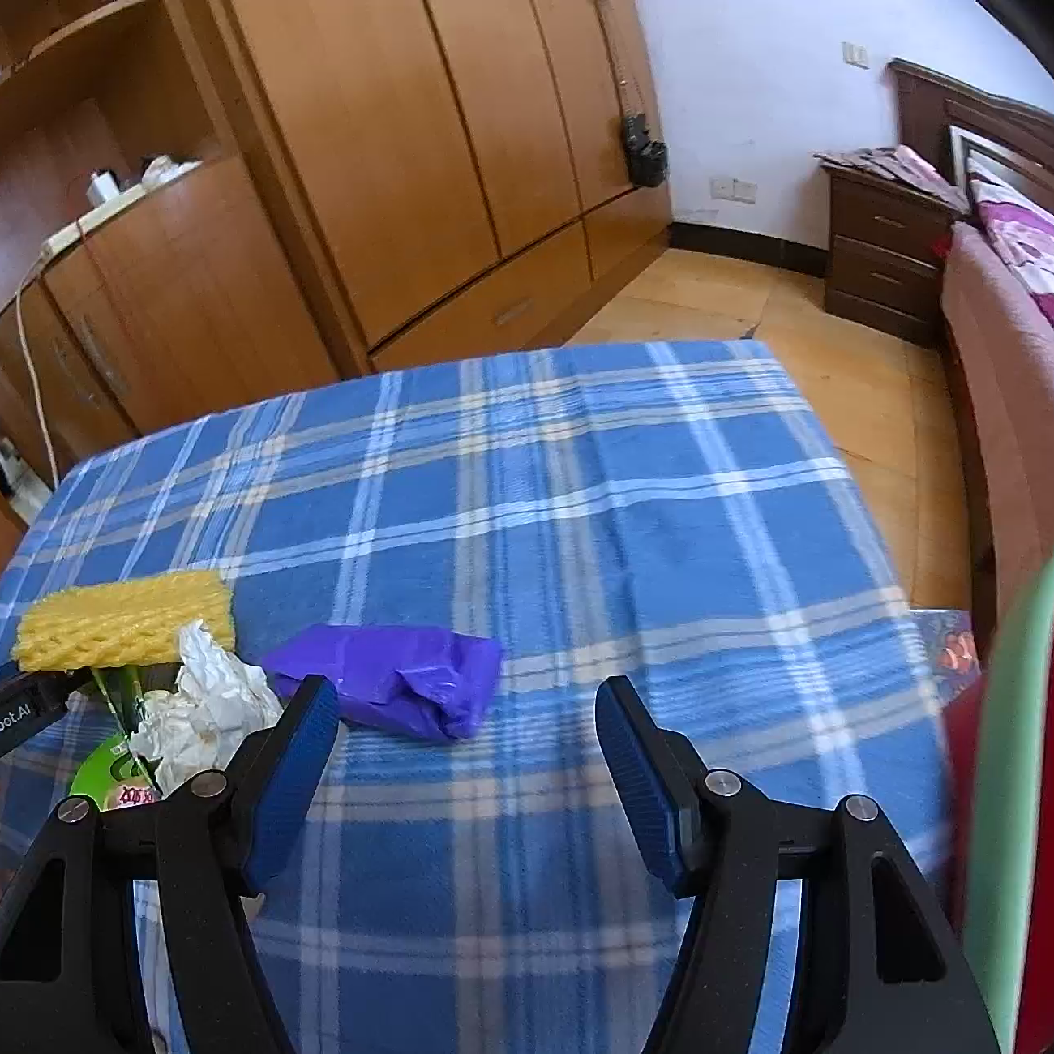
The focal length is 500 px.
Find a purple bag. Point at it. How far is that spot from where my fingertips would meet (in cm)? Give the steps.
Where the fingertips would meet: pixel (475, 693), depth ~ 12.9 cm
Purple bag: pixel (426, 682), depth ~ 12.4 cm
Forward = object depth - fingertip depth = 12.4 - 12.9 = -0.5 cm
Right of the fingertips ~ -1.3 cm
Down from the fingertips ~ -0.4 cm
Straight-line distance = sqrt(forward**2 + right**2 + down**2) = sqrt((-0.5)**2 + (-1.3)**2 + (-0.4)**2) = 1.4 cm
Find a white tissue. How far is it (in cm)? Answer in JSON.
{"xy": [223, 700], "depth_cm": 11.3}
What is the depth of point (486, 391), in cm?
25.2
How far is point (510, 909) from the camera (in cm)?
10.8
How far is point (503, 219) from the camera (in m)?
0.882
